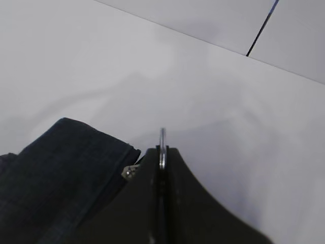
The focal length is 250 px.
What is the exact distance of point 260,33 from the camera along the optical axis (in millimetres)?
366

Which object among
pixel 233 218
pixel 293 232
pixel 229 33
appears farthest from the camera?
pixel 229 33

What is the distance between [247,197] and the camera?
1.015 ft

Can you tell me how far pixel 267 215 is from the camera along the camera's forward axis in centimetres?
30.1

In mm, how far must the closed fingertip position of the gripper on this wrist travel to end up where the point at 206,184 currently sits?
211

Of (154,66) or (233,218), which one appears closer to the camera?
(233,218)

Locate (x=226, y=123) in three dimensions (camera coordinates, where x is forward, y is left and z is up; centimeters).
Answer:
(35.2, -8.9, -1.5)

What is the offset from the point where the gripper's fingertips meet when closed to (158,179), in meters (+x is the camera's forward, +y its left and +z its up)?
(-0.022, 0.001, -0.001)

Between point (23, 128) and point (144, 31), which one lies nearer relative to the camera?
point (23, 128)

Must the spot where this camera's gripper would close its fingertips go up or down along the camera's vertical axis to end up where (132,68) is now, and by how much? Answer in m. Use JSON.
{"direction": "up", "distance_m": 0.095}

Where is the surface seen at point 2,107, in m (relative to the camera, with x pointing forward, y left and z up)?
(0.342, 0.220, 0.007)

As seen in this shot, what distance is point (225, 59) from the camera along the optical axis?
40.4cm

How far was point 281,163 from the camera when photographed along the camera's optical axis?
0.330m

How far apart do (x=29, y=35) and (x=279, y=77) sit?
40.4 centimetres

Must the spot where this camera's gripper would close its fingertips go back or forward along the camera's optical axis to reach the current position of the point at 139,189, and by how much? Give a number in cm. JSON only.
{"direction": "back", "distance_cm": 3.9}

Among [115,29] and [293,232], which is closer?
[293,232]

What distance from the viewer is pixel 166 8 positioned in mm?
397

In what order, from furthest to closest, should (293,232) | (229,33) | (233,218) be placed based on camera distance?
(229,33) > (293,232) > (233,218)

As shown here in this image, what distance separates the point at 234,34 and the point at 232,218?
1.191 ft

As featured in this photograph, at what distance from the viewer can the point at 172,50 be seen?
16.02 inches

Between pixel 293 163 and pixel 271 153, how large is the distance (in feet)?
0.096

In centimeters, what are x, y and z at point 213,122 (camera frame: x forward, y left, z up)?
(35.2, -7.1, -1.4)

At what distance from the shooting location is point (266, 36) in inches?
14.41

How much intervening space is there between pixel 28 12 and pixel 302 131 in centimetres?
47.5

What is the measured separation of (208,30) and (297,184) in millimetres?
256

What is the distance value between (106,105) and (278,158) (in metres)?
0.247

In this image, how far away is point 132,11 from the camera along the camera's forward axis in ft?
1.419
